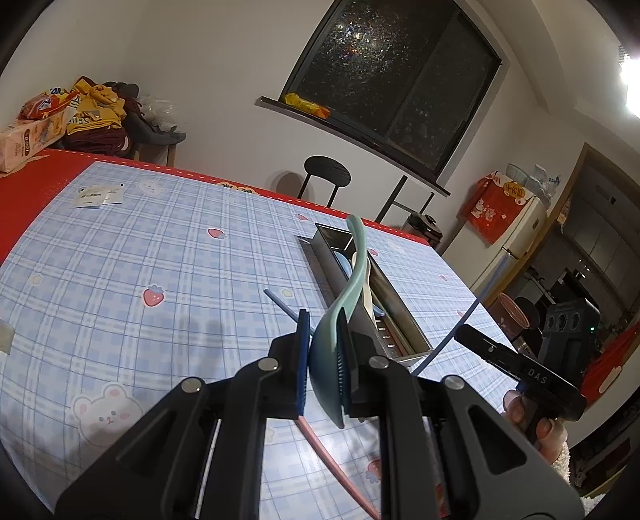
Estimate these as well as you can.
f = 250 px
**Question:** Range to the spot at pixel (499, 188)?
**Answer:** approximately 157 centimeters

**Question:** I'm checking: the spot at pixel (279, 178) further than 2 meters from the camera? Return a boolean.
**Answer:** false

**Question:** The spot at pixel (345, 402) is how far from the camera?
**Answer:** approximately 7 centimeters

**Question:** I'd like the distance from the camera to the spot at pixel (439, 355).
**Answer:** approximately 36 centimeters

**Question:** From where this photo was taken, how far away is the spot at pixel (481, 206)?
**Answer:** approximately 172 centimeters

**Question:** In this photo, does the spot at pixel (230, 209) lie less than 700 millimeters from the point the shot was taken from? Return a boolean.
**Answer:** true

